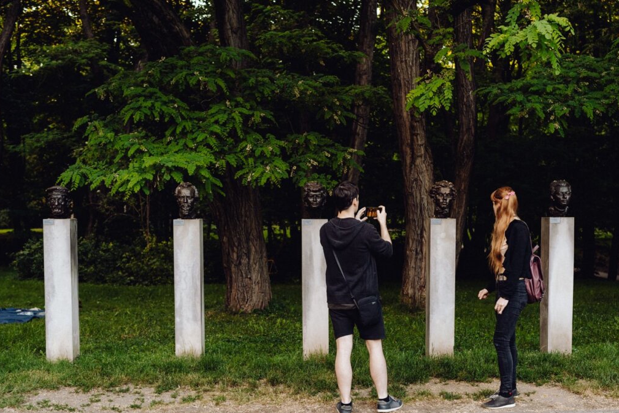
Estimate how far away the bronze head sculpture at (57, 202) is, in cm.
789.5
